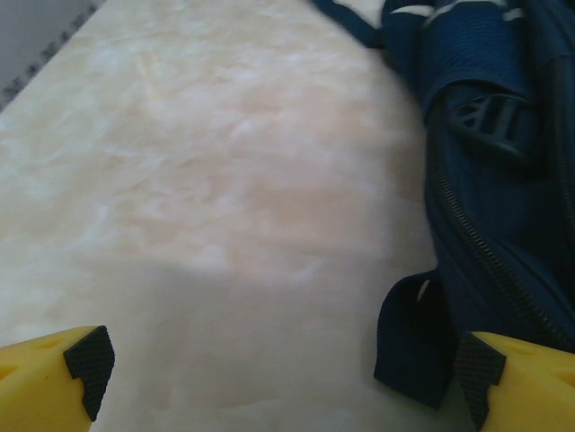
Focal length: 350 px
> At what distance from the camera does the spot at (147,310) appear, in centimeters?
16.5
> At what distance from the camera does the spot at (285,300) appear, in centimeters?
16.5
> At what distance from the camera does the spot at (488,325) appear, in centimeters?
10.7
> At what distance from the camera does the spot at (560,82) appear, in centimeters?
14.7
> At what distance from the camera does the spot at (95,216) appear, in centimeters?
19.6
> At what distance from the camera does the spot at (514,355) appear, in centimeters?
7.5
